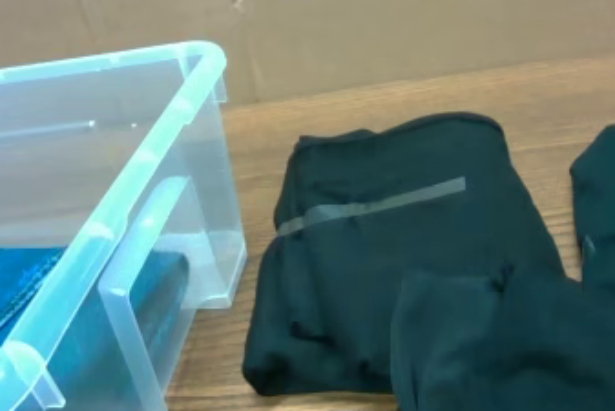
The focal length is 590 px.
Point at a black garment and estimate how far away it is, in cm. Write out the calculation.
Position in the image: (336, 263)
Opposite edges: (260, 278), (547, 230)
Size in the image = √((547 − 260)² + (278 − 230)²) = 291 px
Physical size ≈ 16.3 cm
Depth = focal length × physical size ÷ size in the image = 590 × 16.3 ÷ 291 = 33.0 cm
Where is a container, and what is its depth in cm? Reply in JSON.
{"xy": [61, 152], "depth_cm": 39.9}
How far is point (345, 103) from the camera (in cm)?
58.0
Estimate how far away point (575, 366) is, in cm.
24.5
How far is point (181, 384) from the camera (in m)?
0.328
